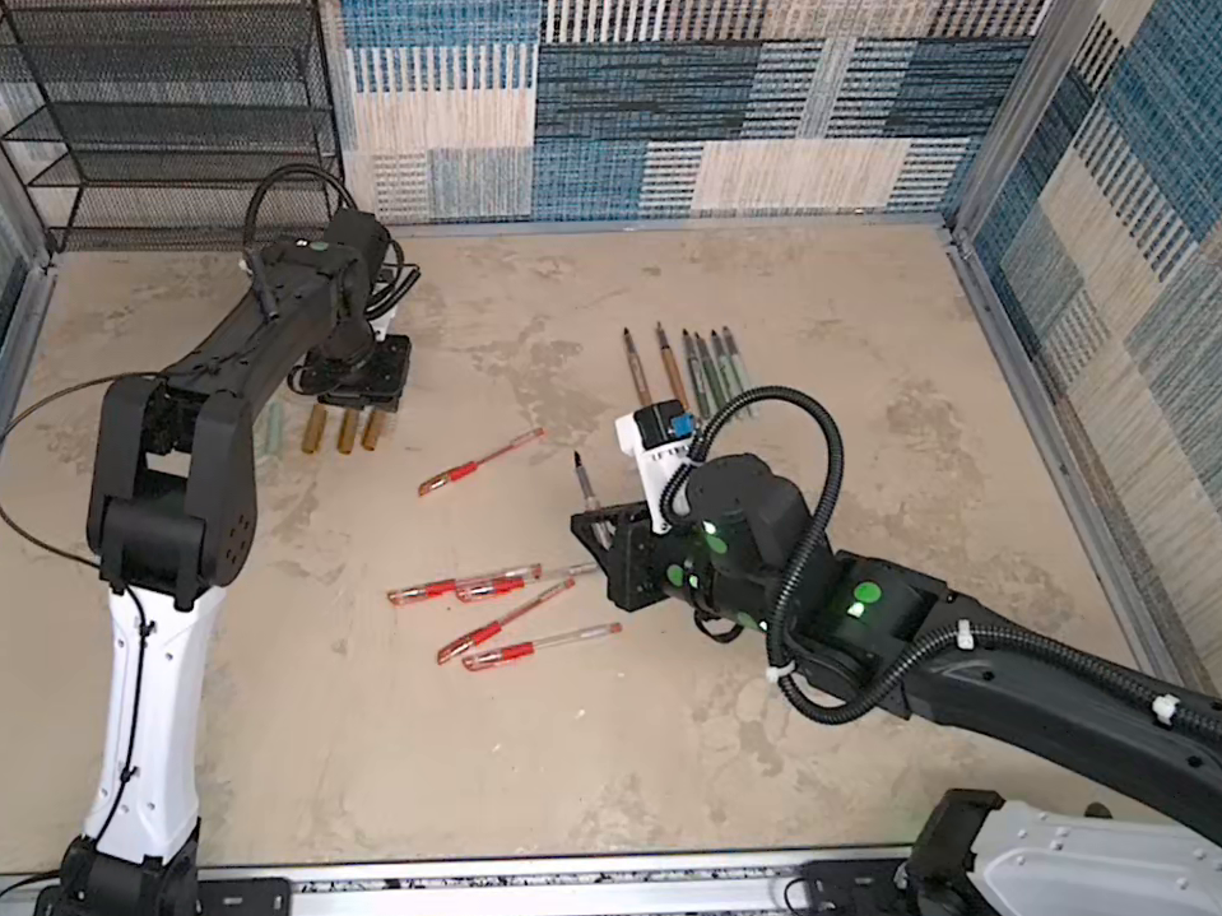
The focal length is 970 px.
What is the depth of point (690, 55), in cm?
108.2
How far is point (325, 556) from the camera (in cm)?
95.1
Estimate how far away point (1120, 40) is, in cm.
97.0
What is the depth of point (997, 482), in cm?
99.6
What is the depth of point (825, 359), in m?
1.102
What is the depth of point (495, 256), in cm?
119.9
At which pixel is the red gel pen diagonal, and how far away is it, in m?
(486, 632), 0.902 m
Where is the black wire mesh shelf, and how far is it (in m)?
(198, 101), 1.114 m
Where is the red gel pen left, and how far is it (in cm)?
(459, 591), 92.1 cm
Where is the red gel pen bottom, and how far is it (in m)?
(501, 652), 0.887 m
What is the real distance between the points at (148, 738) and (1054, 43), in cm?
108.7
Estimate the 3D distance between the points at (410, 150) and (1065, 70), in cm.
73.5
